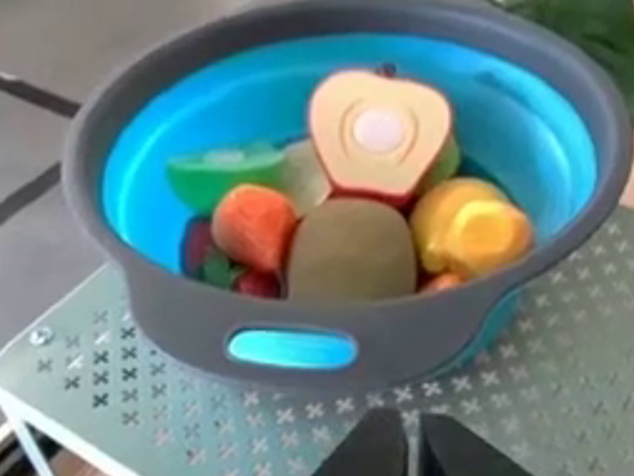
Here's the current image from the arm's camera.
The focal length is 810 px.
<question>The surface at (582,206) and the surface at (306,189): distance?</question>
<answer>A string stretched from the surface at (582,206) to the surface at (306,189) would measure 4.1 inches.</answer>
<question>Quick one: the surface at (617,369) or the surface at (16,291), which is farther out from the camera?</question>
<answer>For the surface at (16,291) versus the surface at (617,369), the deeper object is the surface at (16,291).</answer>
<question>Length of the straight line joining the surface at (16,291) and the surface at (617,369)?</question>
<answer>The Euclidean distance from the surface at (16,291) to the surface at (617,369) measures 68.0 inches.</answer>
<question>The surface at (161,432) and the surface at (124,111): distance?</question>
<answer>Measured point to point, the surface at (161,432) and the surface at (124,111) are 4.9 inches apart.</answer>
<question>Give me the depth of the surface at (124,111).</question>
<answer>The distance between the lens and the surface at (124,111) is 12.7 inches.</answer>
